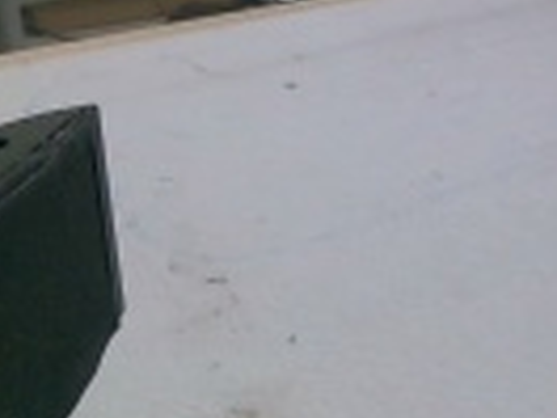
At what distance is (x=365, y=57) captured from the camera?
404 mm

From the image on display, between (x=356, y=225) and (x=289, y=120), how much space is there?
8.4cm

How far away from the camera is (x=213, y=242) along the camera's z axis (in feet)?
0.896

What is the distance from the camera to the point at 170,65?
0.409 m

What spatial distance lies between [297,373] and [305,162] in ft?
0.362

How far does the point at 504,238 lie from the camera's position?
0.853 feet

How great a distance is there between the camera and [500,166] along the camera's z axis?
0.982ft

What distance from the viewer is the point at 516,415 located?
196 millimetres

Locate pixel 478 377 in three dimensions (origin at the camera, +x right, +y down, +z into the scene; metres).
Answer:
(0.046, 0.038, 0.208)

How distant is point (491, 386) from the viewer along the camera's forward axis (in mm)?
206

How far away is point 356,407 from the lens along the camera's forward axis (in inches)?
8.09

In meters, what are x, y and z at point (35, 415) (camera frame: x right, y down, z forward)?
(-0.019, 0.017, 0.083)

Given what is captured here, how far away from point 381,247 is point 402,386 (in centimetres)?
6.0

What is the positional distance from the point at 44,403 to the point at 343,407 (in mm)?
128

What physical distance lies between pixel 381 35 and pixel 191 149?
140 mm

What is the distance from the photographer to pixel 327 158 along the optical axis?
12.49 inches

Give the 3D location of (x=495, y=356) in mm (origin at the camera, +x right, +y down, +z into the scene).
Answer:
(51, 35, 214)
